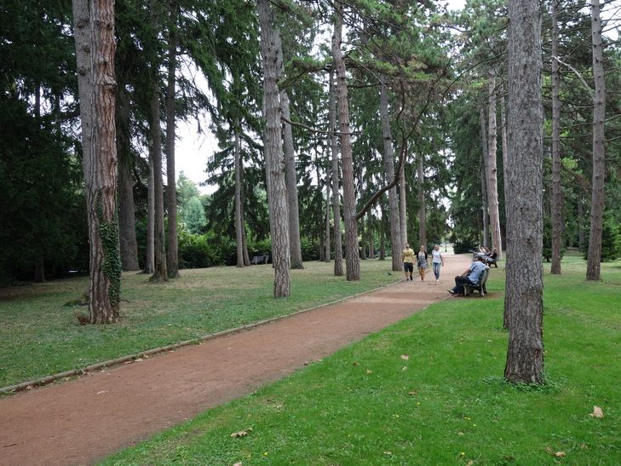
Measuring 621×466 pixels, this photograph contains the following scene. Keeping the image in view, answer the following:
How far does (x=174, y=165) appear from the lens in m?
20.9

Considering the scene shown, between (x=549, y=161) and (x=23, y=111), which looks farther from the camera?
(x=549, y=161)

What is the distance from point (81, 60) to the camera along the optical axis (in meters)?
12.1

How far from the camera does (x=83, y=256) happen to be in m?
27.2

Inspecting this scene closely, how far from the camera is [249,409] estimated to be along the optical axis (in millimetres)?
4772

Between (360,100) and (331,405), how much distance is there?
95.8 feet

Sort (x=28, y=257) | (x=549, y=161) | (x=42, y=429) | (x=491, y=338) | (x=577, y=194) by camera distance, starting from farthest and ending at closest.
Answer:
(x=577, y=194)
(x=549, y=161)
(x=28, y=257)
(x=491, y=338)
(x=42, y=429)

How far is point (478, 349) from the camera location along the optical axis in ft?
22.0

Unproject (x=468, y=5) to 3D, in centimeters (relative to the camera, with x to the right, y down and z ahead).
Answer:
(763, -1100, 2108)

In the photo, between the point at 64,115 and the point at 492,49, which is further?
the point at 64,115

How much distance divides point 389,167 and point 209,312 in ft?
54.0

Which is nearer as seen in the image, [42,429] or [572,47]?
[42,429]

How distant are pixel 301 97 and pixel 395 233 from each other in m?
10.9

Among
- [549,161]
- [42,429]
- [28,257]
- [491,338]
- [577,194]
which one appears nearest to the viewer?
[42,429]

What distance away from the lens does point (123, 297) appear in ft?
47.9

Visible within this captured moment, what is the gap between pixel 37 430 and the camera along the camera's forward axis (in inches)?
182

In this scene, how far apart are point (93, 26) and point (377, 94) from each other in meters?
20.2

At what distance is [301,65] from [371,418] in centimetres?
1672

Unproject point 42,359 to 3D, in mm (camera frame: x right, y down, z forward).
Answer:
(-4314, 2029, 7187)

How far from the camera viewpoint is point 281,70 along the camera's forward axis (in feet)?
71.8

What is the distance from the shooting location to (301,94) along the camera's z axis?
91.1 feet

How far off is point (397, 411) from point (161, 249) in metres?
17.2

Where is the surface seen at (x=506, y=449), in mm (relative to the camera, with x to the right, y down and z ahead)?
(1618, 1786, 3588)
